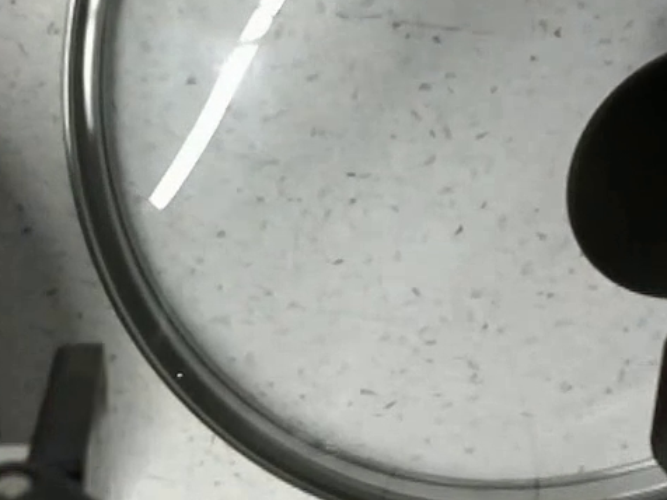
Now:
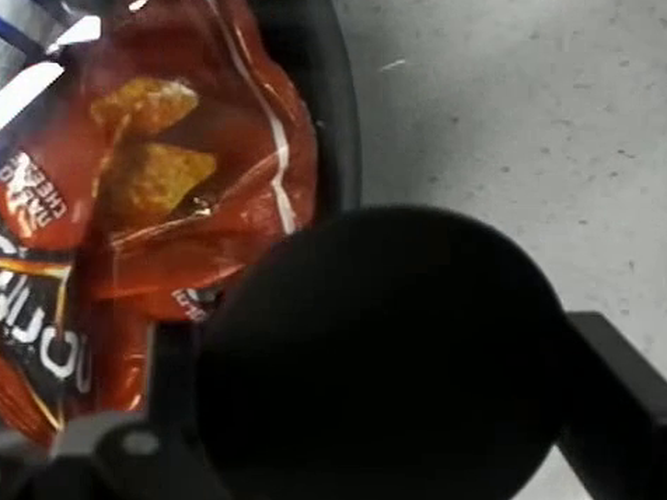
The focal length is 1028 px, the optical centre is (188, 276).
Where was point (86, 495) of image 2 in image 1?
on the gripper
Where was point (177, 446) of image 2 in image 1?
on the gripper
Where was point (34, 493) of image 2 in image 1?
on the gripper
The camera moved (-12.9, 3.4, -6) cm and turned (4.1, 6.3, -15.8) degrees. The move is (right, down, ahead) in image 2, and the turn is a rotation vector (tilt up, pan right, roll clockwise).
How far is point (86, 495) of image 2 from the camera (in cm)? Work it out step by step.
Match in image 1: it moves with the camera, so can't triangulate
Depth by eye: about 12.1 cm
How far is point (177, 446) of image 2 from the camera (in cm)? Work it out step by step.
Match in image 1: it moves with the camera, so can't triangulate
Depth by eye: about 12.4 cm
